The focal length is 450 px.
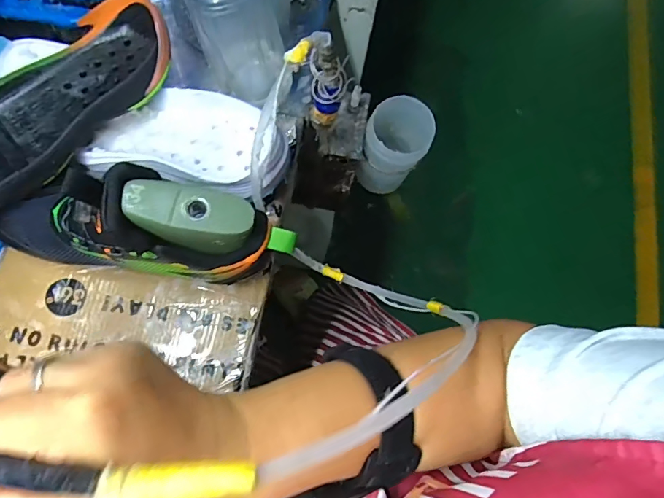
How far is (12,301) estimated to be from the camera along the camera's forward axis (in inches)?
14.60

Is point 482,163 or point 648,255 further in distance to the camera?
point 482,163

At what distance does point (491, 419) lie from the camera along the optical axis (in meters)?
0.26

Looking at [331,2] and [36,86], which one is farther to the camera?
[331,2]

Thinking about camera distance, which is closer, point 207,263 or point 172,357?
point 207,263

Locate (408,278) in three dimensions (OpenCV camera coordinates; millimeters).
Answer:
(221, 87, 1346)

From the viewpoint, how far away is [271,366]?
25.64 inches

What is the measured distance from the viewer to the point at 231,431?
0.649 ft

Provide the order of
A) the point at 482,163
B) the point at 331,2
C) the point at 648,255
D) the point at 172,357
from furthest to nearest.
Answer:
the point at 482,163 → the point at 648,255 → the point at 331,2 → the point at 172,357

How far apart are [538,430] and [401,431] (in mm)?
71

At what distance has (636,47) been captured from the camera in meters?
1.85

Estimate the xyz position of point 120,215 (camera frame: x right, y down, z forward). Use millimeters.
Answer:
(-134, -21, 276)

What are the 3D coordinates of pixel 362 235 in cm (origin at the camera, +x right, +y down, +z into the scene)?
(8.5, -3.9, 131.9)

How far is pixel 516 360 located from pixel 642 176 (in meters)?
1.63

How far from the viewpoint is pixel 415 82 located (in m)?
2.30

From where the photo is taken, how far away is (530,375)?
0.25 metres

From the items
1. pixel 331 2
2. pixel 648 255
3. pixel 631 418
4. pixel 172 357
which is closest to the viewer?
pixel 631 418

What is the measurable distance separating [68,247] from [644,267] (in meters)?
1.68

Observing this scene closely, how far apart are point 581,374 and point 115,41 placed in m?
0.43

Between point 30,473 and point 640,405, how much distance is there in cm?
24.4

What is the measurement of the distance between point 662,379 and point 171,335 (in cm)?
32.8

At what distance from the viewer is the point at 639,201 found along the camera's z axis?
62.15 inches

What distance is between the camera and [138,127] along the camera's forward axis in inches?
16.07
